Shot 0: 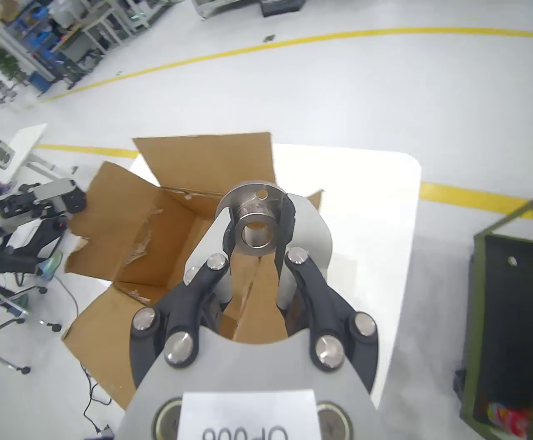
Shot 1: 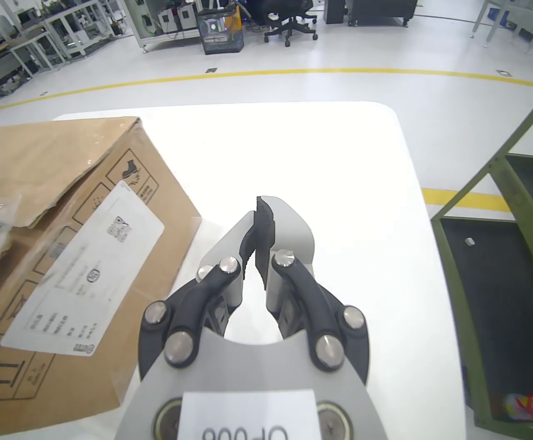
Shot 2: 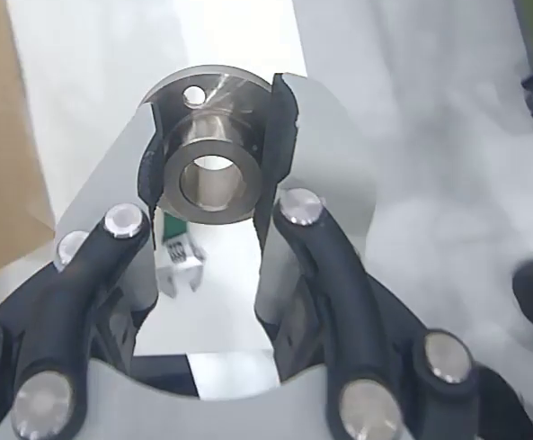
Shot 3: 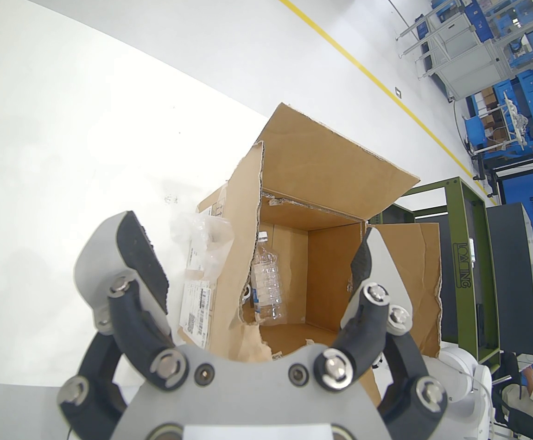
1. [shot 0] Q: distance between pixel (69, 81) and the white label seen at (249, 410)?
around 19.4 feet
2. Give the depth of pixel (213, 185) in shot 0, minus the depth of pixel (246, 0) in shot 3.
-3.5 feet
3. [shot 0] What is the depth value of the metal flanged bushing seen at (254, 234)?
around 0.4 feet
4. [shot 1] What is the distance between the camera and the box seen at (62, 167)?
around 0.5 feet
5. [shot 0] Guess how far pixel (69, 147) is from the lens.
around 8.3 feet
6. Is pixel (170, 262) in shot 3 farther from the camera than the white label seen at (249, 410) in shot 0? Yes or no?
yes
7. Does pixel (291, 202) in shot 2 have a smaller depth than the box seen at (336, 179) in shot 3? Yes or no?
yes
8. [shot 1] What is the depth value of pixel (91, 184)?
around 0.5 feet
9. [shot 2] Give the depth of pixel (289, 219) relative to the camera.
around 0.3 feet
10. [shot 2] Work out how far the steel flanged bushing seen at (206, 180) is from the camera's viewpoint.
around 0.4 feet
